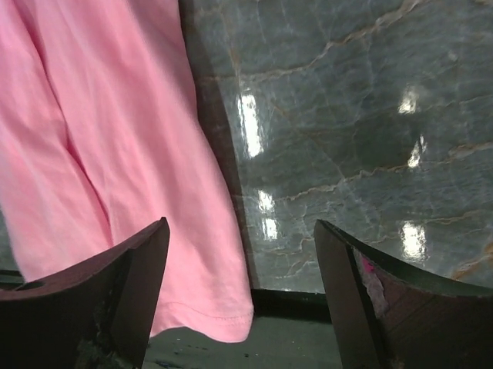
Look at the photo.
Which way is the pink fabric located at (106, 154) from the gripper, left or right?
Left
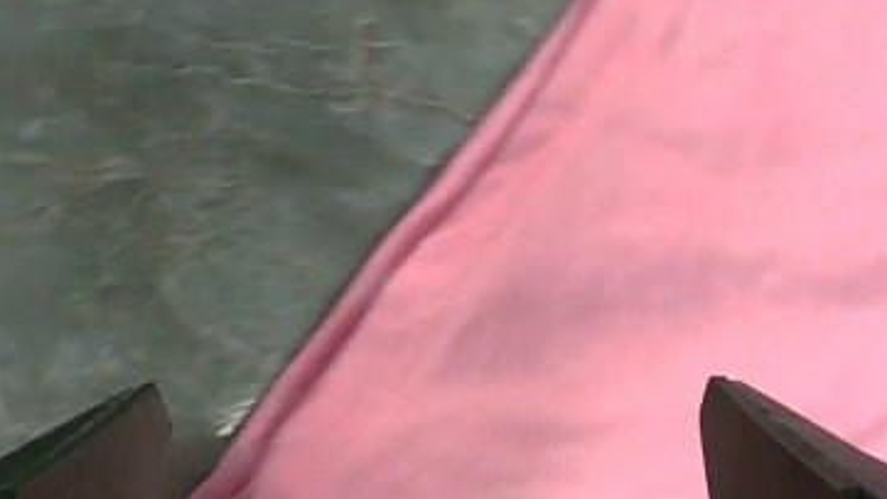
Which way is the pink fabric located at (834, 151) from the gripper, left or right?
Right
